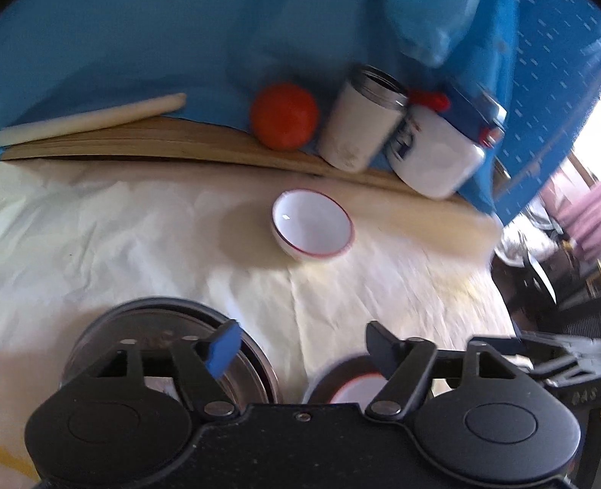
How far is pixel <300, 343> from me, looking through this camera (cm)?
24.4
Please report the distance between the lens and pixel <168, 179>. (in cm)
29.2
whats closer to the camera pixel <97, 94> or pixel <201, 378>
pixel <201, 378>
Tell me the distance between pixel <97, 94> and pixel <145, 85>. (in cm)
5.9
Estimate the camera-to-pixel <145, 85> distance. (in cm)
24.7
